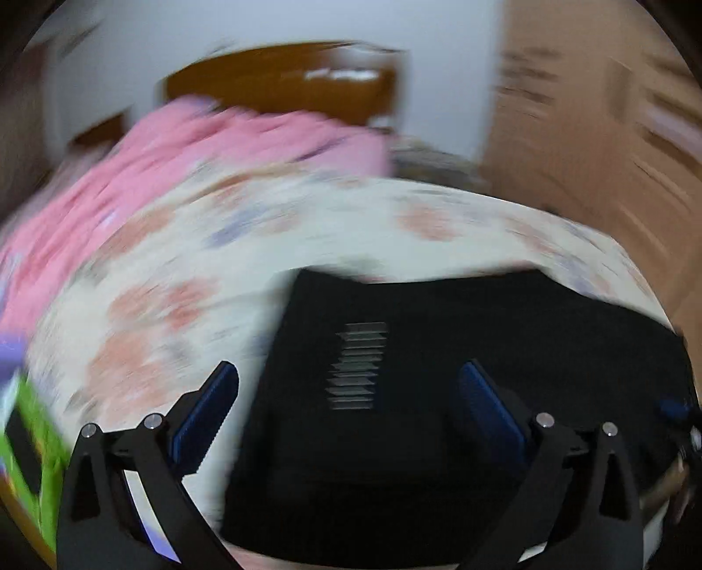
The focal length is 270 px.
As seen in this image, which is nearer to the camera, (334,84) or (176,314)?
(176,314)

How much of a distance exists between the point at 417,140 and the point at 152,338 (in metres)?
1.84

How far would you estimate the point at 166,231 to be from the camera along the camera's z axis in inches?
13.44

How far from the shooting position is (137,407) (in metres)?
0.16

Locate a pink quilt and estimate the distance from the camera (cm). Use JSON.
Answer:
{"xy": [197, 148], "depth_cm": 79.2}

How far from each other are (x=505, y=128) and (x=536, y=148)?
379mm

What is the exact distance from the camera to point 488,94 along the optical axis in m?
1.26

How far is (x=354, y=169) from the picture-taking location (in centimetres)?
89.5

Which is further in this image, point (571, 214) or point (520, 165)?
point (520, 165)

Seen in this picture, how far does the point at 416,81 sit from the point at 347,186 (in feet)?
4.87

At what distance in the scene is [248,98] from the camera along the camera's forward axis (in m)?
1.33

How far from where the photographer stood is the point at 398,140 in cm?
154.5

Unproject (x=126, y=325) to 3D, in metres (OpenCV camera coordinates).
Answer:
(-0.235, 0.035, 0.212)

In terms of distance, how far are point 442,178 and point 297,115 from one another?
2.840 feet

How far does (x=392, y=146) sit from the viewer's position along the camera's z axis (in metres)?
1.48

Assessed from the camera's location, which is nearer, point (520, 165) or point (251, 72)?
point (520, 165)

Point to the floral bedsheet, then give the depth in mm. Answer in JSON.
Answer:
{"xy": [306, 228], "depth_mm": 362}

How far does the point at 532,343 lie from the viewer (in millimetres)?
226

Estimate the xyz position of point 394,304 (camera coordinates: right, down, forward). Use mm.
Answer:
(41, 12, 255)
